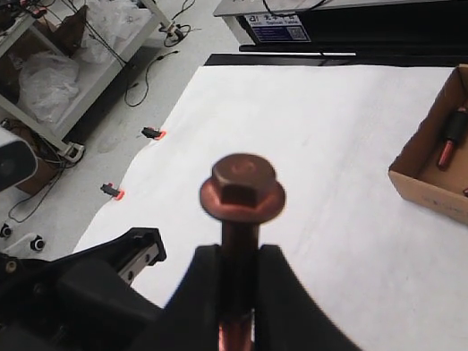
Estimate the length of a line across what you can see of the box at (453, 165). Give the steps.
Physical size: about 15.8 cm
Edge pixels: (453, 72), (453, 218)
Size in the image = 218 - 72 = 146 px
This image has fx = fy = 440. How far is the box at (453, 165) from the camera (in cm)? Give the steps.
Distance from the camera = focal length * physical size / size in the image = 440 * 15.8 / 146 = 47.6 cm
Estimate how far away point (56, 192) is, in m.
2.412
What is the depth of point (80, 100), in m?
2.558
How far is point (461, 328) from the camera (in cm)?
37.6
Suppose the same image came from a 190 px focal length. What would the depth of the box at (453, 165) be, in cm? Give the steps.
Distance from the camera = focal length * physical size / size in the image = 190 * 15.8 / 146 = 20.6 cm
